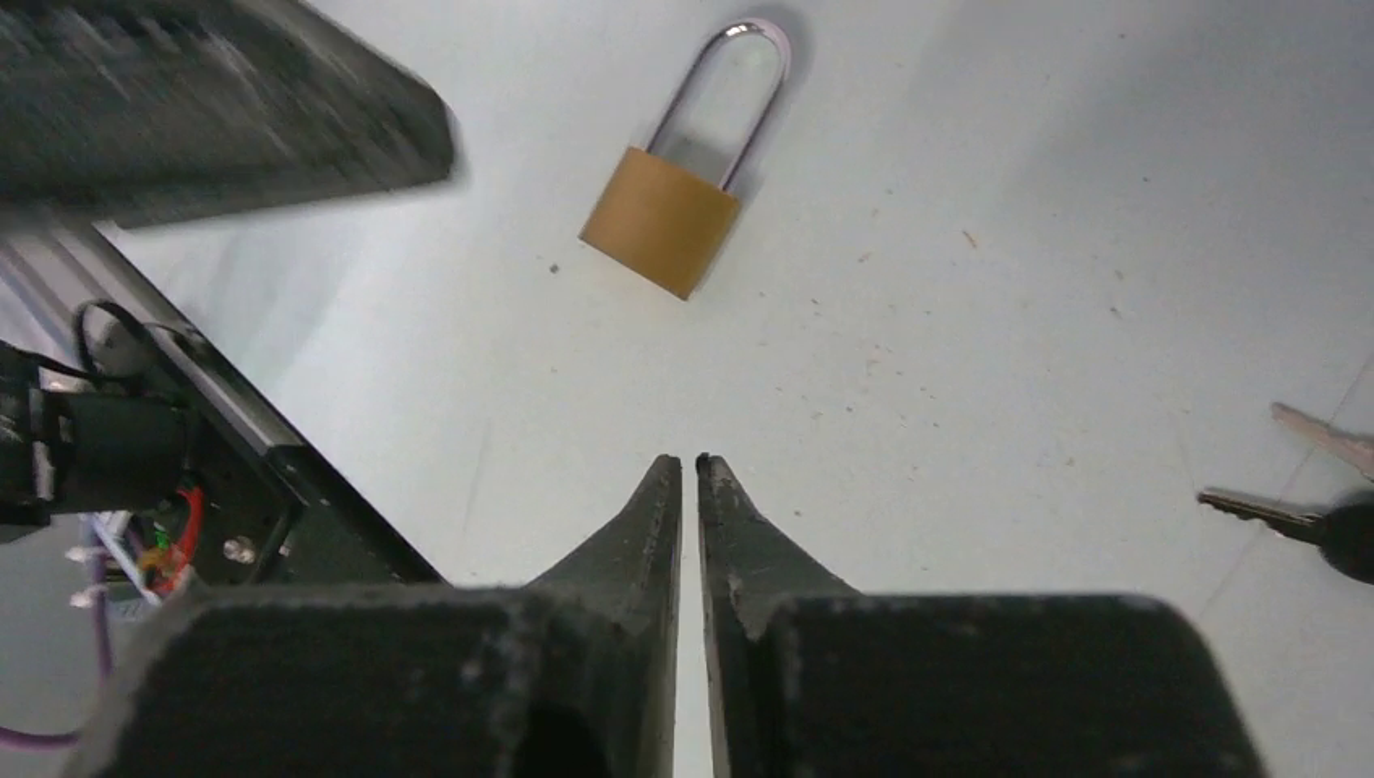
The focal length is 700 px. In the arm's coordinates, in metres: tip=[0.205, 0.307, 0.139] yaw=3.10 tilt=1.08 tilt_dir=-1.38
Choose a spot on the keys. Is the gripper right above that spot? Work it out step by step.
Keys: at (1297, 516)
Where the gripper would land: (824, 482)
Offset right in the image ≈ 0.142 m
Offset up in the image ≈ -0.011 m
Image right, in the arm's axes = (cos(yaw), sin(yaw)) = (cos(3.10), sin(3.10)) = (-0.999, 0.042)
Image up, in the arm's axes = (-sin(yaw), cos(yaw)) = (-0.042, -0.999)
Move = offset right · image right + offset up · image up = 0.142 · (-0.999, 0.042) + (-0.011) · (-0.042, -0.999) = (-0.141, 0.017) m
Target = tip + move = (0.205, 0.307) + (-0.141, 0.017) = (0.064, 0.324) m
Distance to move = √((-0.141)² + 0.017²) = 0.142 m
Lined up (within 0.02 m)? 0.142 ≥ 0.02, so no
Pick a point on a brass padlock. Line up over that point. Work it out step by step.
Brass padlock: at (658, 221)
Where the gripper would land: (824, 482)
Offset right in the image ≈ -0.060 m
Offset up in the image ≈ 0.105 m
Image right, in the arm's axes = (cos(yaw), sin(yaw)) = (cos(3.10), sin(3.10)) = (-0.999, 0.042)
Image up, in the arm's axes = (-sin(yaw), cos(yaw)) = (-0.042, -0.999)
Move = offset right · image right + offset up · image up = -0.060 · (-0.999, 0.042) + 0.105 · (-0.042, -0.999) = (0.056, -0.107) m
Target = tip + move = (0.205, 0.307) + (0.056, -0.107) = (0.261, 0.200) m
Distance to move = √(0.056² + (-0.107)²) = 0.121 m
Lined up before the move (within 0.02 m)? 0.121 ≥ 0.02, so no
